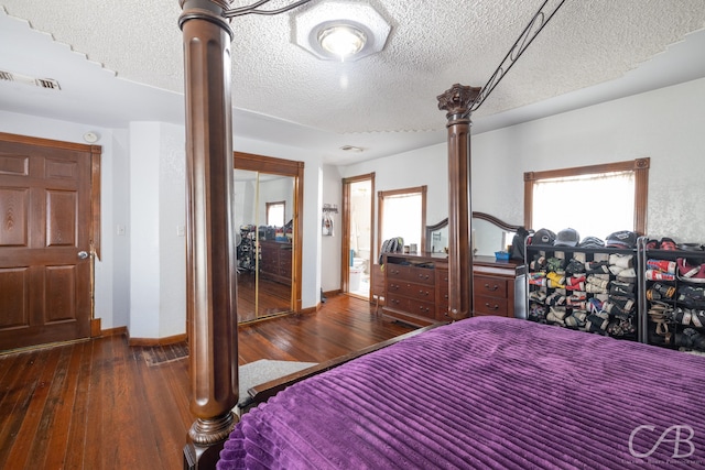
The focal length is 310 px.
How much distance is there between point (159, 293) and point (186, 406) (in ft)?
5.31

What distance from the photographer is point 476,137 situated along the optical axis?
12.9 feet

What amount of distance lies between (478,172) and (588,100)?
1.28 m

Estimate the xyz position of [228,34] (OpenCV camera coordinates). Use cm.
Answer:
(-41, -67, 103)

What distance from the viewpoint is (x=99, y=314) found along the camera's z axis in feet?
11.9

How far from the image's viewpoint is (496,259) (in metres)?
3.58

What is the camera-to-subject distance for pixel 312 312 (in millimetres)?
4688

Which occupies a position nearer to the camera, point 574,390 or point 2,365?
point 574,390

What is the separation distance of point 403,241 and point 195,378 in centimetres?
414

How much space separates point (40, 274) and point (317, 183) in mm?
3400

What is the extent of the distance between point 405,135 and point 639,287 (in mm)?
2772

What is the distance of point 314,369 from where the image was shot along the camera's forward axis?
1337 mm

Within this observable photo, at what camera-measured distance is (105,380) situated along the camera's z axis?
8.61 ft

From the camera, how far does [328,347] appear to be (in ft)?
11.0

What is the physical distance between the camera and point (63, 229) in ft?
11.2

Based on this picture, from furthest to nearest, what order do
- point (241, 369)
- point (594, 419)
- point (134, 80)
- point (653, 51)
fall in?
point (241, 369) → point (134, 80) → point (653, 51) → point (594, 419)

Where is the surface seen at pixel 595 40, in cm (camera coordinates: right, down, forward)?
(128, -103, 163)

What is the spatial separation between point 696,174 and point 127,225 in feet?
18.6

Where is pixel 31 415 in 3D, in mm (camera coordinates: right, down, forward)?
(-2199, 1237, 2115)

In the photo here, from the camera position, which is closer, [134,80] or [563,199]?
[134,80]

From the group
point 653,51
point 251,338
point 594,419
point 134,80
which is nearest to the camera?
point 594,419

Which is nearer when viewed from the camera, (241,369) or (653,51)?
(653,51)

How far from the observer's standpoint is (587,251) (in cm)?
267
